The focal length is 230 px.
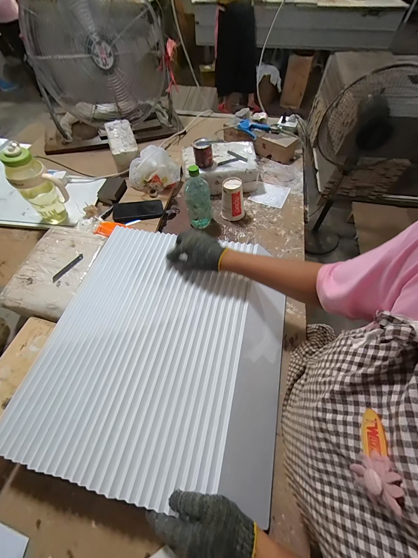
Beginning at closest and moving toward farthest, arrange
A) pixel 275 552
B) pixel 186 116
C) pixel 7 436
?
1. pixel 275 552
2. pixel 7 436
3. pixel 186 116

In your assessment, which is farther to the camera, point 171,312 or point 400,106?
point 400,106

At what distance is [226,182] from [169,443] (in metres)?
0.697

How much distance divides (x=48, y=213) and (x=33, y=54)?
62.8 centimetres

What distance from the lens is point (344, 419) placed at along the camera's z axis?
0.694ft

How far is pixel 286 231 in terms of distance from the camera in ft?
2.494

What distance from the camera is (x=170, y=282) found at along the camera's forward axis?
0.573 metres

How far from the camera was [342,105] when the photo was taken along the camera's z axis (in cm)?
147.6

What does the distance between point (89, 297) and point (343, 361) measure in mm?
531

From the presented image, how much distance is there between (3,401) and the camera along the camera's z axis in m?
0.478

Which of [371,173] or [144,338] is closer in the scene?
[144,338]

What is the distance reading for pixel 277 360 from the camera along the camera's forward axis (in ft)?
1.743

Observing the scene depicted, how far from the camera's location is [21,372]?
0.508m

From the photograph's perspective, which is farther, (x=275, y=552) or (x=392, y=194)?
(x=392, y=194)

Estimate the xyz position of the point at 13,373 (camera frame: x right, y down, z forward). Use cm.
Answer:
(-42.9, 20.8, 50.6)

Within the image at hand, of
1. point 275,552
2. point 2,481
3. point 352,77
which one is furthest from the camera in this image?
point 352,77

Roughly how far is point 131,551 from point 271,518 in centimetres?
25.3

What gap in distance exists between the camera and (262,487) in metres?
0.455

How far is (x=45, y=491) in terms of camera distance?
457 millimetres

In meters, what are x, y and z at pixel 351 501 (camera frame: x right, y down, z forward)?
(0.123, 0.192, 0.199)

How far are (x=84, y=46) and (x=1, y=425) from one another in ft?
3.976

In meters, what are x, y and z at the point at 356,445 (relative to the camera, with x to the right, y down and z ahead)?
(0.125, 0.140, 0.194)

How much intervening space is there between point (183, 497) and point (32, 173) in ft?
2.846
